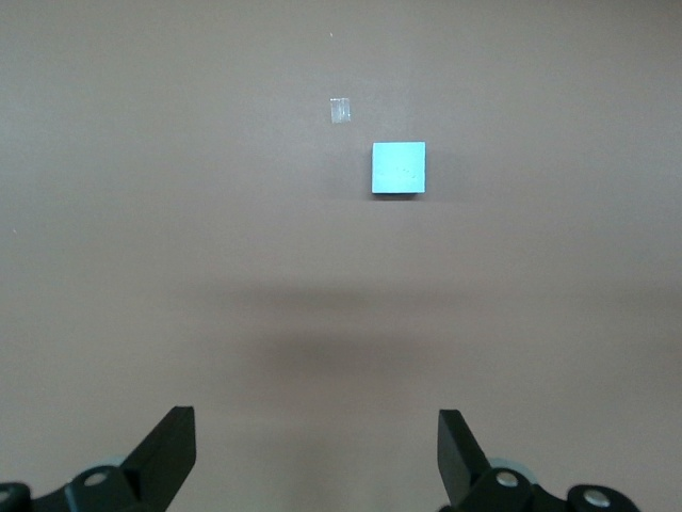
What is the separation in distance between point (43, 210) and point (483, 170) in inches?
23.99

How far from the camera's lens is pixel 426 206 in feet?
1.848

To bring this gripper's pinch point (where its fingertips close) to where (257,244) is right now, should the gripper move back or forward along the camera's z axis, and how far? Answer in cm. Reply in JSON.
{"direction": "forward", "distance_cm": 41.0}

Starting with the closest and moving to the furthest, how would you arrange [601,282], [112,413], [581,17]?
[581,17] < [601,282] < [112,413]

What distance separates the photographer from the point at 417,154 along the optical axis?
1.635 feet

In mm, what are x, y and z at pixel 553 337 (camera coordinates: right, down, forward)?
(301, 110, 590)

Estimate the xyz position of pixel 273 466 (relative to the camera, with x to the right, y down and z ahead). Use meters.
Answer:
(-0.109, 0.316, 0.630)

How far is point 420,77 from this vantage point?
0.536 meters

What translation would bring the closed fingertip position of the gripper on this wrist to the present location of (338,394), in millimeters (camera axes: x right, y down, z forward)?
(1, 134, 444)

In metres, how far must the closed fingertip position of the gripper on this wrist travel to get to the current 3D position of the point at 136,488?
0.069

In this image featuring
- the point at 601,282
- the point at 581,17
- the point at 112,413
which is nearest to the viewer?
the point at 581,17

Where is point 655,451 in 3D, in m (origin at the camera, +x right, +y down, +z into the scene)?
(0.468, 0.287, 0.616)

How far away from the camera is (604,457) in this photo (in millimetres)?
618

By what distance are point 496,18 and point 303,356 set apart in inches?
20.51

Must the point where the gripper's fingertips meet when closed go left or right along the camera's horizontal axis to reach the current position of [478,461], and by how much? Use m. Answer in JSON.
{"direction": "right", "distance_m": 0.048}

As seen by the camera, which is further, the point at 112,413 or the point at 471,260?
the point at 112,413

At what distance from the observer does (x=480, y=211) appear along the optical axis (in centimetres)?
56.3

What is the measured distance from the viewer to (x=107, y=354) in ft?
1.981

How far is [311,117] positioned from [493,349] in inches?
16.21

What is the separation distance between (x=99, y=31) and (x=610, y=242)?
73.9 cm

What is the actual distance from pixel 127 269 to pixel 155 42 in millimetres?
307

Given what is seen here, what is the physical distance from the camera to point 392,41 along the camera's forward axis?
0.529 metres

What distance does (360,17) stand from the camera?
0.525 metres

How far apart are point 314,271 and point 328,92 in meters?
0.240

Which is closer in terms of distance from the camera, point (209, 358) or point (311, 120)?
point (311, 120)

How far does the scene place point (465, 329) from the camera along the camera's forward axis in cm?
58.9
